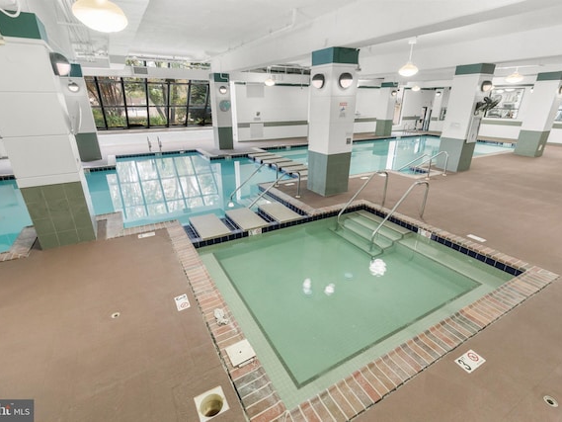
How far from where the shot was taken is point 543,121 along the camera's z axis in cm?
1015

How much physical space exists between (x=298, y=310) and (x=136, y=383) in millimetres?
1758

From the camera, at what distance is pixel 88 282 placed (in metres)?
3.16

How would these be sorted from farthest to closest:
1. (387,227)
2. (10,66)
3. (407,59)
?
(407,59) > (387,227) > (10,66)

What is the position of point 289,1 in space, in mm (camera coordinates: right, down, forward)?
(144, -3391, 4504)

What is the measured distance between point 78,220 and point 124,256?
93 centimetres

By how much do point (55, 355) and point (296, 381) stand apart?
2.00 metres

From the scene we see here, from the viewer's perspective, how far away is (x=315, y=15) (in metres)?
5.17

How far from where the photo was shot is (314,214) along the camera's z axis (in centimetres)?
527

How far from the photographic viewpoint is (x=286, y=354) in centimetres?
270

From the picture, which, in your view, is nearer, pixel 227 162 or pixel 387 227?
pixel 387 227

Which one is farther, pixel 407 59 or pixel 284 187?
pixel 407 59

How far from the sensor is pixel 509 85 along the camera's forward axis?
1504 cm

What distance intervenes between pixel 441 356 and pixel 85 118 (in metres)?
11.5

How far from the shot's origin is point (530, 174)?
8315 millimetres

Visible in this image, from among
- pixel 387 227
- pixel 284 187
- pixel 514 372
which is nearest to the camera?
pixel 514 372

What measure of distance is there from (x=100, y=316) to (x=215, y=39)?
7.18 metres

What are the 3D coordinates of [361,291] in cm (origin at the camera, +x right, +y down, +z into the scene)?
(104, 103, 358)

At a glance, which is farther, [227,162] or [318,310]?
[227,162]

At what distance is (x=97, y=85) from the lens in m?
12.1

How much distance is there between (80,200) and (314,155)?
4451 millimetres

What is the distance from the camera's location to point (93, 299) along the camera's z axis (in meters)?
2.89

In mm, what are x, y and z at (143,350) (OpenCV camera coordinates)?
(-1141, 1157, 2312)
